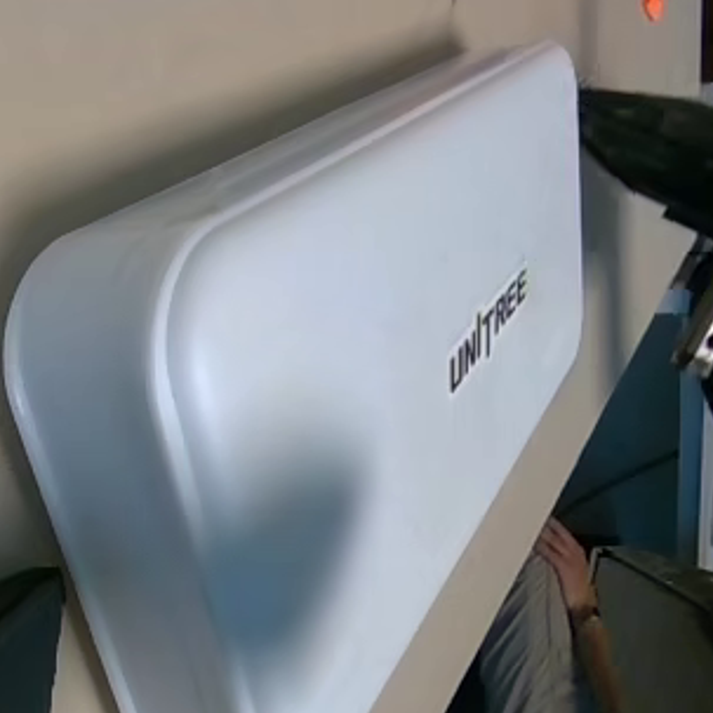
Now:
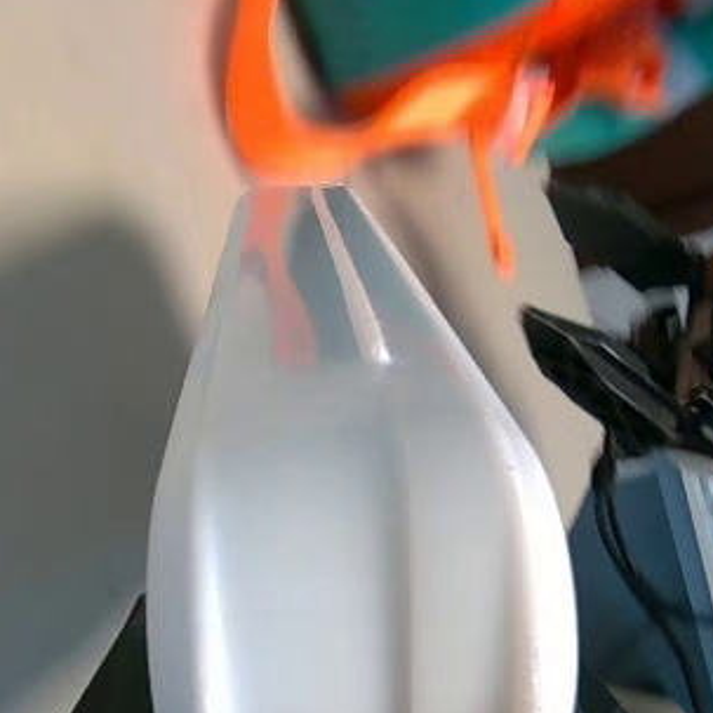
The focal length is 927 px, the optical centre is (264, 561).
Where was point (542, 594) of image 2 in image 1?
moved
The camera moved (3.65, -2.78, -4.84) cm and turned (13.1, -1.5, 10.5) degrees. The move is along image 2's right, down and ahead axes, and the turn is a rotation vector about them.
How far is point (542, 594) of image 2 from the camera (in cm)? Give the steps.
In image 1: it moved, so can't triangulate
Depth ≈ 7.4 cm
